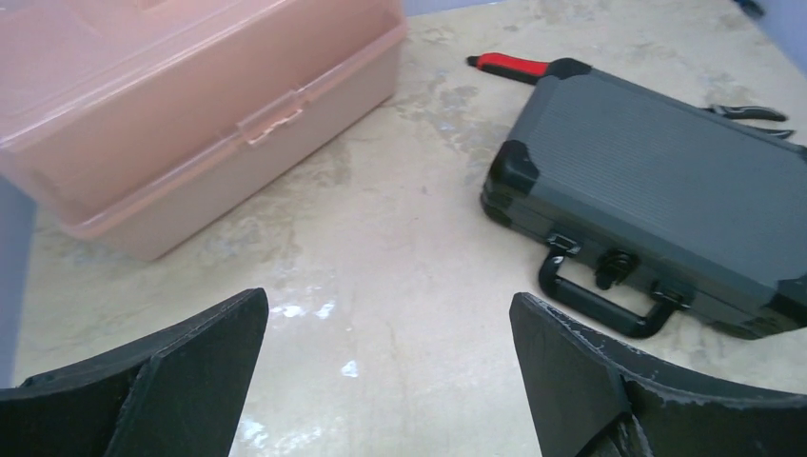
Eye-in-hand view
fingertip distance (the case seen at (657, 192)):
379 mm.
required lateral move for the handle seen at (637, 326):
Right.
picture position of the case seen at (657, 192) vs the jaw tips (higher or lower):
Higher.
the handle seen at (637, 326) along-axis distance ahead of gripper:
133 mm.
